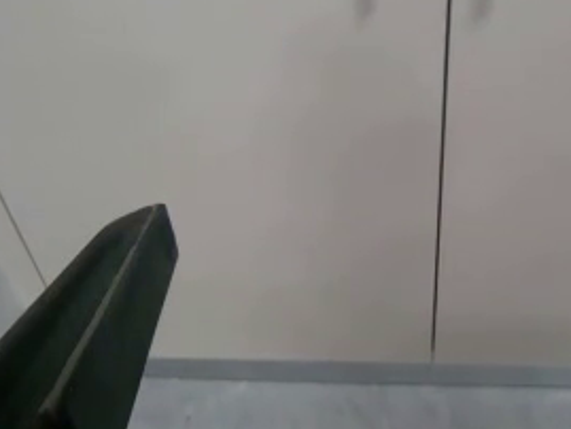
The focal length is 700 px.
Question: What depth does the camera see the surface at (x=13, y=60) at? (Unit: mm) Roughly is fine. Spell it out.
Answer: Five hundred sixty-four millimetres

Question: I'd like to know the distance between the surface at (x=13, y=60) and the surface at (x=285, y=226). (Unit: mm) Roughly is fine. Spell it out.
Answer: Two hundred forty-eight millimetres

Question: depth from camera for the surface at (x=285, y=226)
(Unit: mm) Roughly is fine. Spell it out.
Answer: Six hundred thirty-five millimetres

Question: Camera-to-surface at (x=336, y=162) range? (Unit: mm) Roughly is fine. Spell it out.
Answer: Five hundred eighty millimetres

